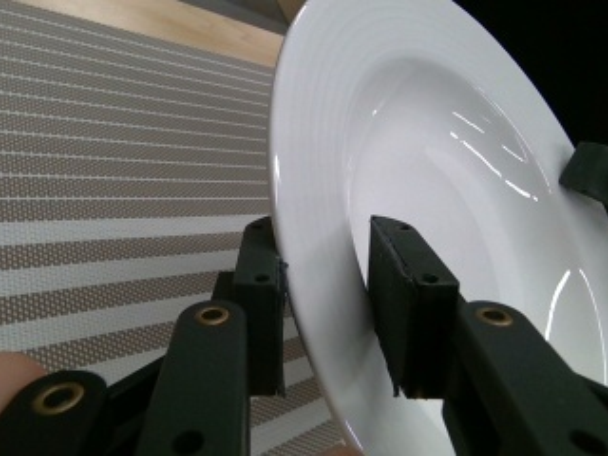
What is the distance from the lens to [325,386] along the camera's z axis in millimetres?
82

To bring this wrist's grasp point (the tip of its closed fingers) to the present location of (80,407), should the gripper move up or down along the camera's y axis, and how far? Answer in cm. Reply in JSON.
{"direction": "down", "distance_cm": 1.6}

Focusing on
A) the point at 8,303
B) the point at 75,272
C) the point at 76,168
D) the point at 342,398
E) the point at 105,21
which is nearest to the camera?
the point at 342,398

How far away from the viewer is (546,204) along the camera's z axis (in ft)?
0.670

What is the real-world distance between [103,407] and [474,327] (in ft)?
0.187

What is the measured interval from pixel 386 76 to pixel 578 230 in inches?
5.05

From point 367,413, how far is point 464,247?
0.118 m

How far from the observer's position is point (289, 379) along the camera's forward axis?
215 millimetres

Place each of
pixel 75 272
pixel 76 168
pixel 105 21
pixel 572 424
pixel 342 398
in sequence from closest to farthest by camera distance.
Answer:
pixel 572 424, pixel 342 398, pixel 75 272, pixel 76 168, pixel 105 21

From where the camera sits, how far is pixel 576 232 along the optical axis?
0.667ft

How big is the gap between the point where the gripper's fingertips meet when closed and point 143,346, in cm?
11.0

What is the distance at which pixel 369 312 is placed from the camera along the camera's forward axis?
0.096 meters

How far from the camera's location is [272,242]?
0.092m

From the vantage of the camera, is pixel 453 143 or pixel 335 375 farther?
pixel 453 143

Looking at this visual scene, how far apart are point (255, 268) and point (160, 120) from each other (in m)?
0.206

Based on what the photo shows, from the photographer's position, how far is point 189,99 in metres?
0.281

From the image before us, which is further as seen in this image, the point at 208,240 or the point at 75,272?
the point at 208,240

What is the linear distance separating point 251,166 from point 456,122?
0.140m

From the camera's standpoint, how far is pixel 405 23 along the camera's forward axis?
16.4 cm

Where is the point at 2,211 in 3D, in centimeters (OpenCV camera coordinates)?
(-13.0, -0.7, 17.3)

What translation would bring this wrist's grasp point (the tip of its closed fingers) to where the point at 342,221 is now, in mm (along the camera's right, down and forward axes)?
(3, -9, -16)

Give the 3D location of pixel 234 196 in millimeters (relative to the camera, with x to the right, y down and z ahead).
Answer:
(-44, -20, 258)

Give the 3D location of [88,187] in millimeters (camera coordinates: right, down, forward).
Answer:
(-108, -20, 202)

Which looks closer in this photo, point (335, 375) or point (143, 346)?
point (335, 375)

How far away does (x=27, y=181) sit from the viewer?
18.5 centimetres

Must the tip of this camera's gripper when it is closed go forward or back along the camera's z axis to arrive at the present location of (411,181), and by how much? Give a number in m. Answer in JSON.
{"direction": "forward", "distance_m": 0.062}

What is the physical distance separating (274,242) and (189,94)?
22.7cm
